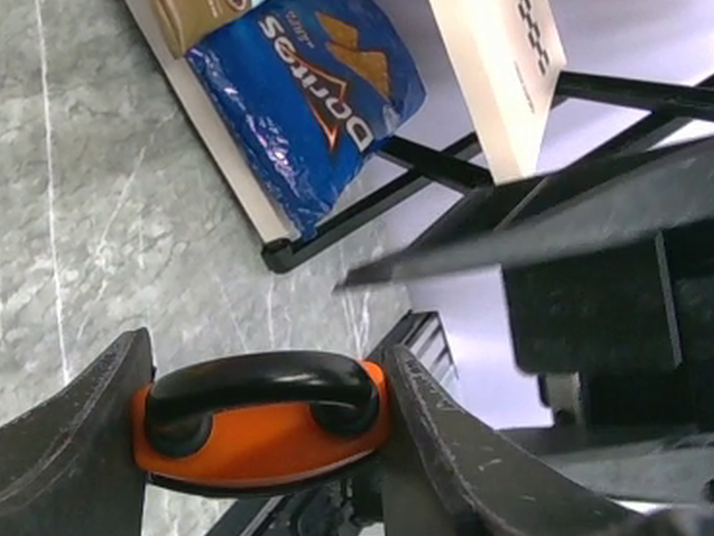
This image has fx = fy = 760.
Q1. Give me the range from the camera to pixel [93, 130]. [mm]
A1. 488 mm from the camera.

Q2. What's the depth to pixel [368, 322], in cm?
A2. It's about 78.7 cm away.

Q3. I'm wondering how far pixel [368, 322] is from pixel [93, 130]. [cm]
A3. Best guess: 38.1 cm.

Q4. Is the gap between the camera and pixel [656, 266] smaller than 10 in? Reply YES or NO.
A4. YES

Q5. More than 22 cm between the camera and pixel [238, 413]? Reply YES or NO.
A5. NO

